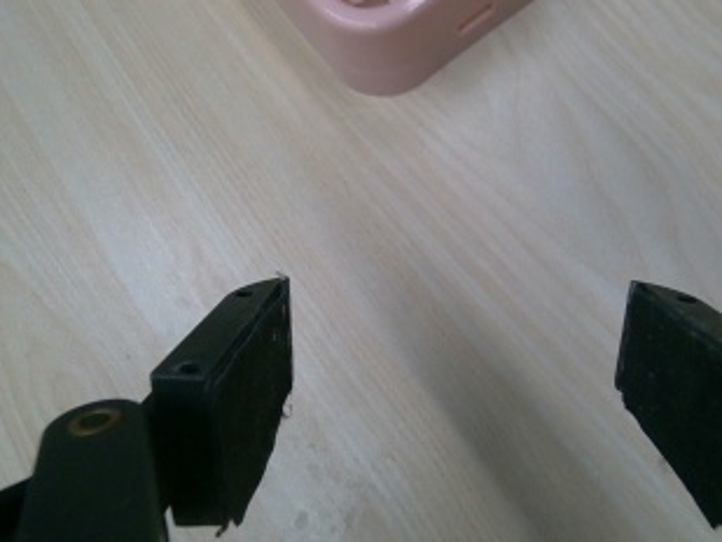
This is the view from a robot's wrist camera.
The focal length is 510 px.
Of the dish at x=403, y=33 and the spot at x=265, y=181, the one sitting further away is the spot at x=265, y=181.
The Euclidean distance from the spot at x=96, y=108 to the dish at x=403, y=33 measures 11.9 centimetres.
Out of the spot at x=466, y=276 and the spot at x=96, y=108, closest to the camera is the spot at x=466, y=276.
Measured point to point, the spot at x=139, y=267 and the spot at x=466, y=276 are 11.0 centimetres apart.
